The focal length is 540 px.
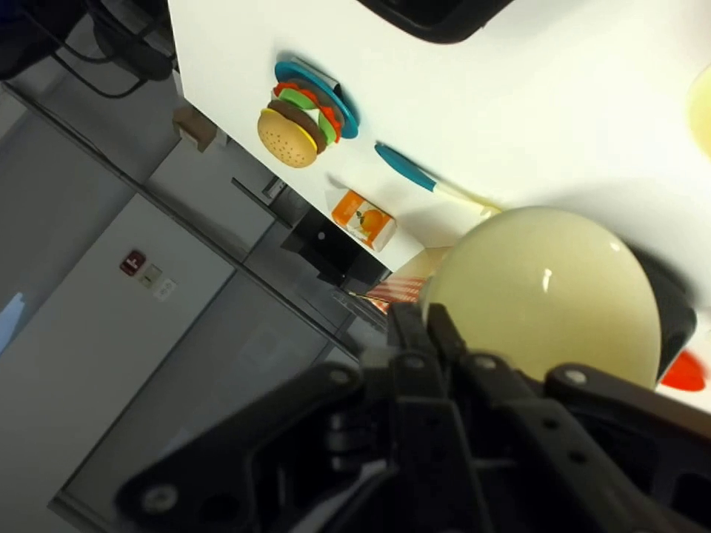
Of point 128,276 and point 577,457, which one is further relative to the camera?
point 128,276

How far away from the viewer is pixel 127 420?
270.8 cm

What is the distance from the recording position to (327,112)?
0.486 metres

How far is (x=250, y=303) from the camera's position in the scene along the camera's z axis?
280.8 centimetres

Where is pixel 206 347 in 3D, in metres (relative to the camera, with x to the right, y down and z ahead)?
(-0.779, 0.423, 2.777)

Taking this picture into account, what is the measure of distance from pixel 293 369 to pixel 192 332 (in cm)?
56.7

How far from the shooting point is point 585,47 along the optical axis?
0.869 ft

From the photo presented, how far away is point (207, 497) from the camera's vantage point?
8.5 centimetres

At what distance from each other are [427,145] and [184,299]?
2.446 metres

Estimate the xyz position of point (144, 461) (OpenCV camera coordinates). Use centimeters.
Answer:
(-110.0, 101.5, 274.7)

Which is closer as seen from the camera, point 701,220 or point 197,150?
point 701,220

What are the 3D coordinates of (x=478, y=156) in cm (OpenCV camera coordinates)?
(9.1, -8.3, 41.7)

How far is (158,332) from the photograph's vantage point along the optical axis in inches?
105.61

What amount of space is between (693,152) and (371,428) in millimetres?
242

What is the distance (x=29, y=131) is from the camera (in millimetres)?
2419

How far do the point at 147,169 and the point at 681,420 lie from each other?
108.76 inches

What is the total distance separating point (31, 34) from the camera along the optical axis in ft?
6.209

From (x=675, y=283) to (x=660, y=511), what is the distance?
35.4 centimetres

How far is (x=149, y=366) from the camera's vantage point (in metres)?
2.682

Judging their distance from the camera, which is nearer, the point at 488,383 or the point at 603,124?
the point at 488,383

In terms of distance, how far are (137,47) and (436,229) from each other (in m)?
1.810

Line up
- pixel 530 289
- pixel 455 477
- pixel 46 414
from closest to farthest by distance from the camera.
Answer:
pixel 455 477, pixel 530 289, pixel 46 414

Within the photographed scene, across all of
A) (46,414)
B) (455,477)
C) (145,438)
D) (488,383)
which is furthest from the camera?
(145,438)
